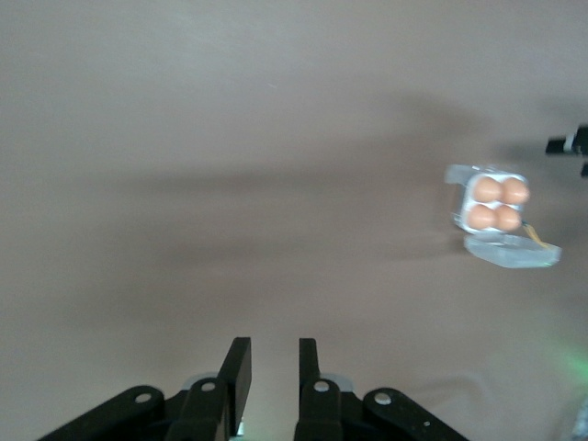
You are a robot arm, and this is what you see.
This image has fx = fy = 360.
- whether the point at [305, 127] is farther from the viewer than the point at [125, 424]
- yes
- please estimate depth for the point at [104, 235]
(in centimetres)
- 49.4 cm
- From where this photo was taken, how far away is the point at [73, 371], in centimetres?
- 55.1 cm
